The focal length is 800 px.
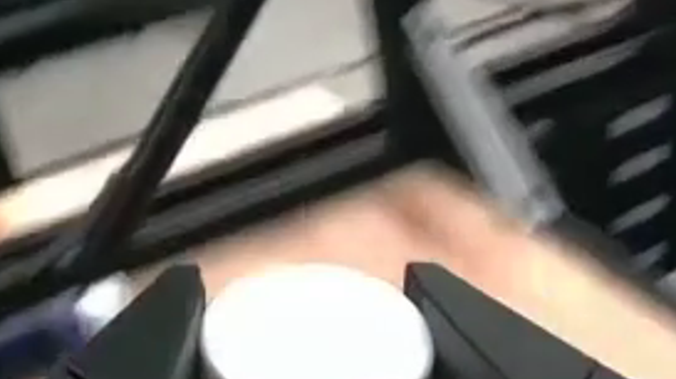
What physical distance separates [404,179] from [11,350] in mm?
267

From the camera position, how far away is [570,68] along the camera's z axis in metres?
0.595

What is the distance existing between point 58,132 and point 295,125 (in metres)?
1.868

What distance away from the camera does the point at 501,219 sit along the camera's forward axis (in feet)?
1.572

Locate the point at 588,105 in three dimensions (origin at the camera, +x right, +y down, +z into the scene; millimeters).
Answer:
(173, -60, 587)

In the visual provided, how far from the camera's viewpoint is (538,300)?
0.414 metres

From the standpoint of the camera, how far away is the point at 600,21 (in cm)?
65.9

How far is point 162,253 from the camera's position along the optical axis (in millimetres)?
490

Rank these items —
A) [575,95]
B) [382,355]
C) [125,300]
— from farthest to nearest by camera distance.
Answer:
[575,95] → [125,300] → [382,355]

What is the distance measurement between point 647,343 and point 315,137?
26.4 cm

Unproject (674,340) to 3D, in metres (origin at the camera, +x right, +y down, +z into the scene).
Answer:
(0.147, 0.066, 0.378)

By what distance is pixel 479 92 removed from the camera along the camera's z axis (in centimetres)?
49.1

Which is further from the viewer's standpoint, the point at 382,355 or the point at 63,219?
the point at 63,219

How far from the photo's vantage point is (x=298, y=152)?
21.83 inches

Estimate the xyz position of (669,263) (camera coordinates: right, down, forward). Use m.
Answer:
(0.260, 0.058, 0.677)

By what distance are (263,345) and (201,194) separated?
44.3 centimetres

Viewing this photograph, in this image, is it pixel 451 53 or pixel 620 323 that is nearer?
pixel 620 323

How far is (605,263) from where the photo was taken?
0.432 m

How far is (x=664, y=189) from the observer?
0.644m

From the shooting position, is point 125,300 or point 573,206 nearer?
point 125,300

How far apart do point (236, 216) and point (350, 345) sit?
1.389ft

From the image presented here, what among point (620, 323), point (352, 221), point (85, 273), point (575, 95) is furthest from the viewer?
point (575, 95)
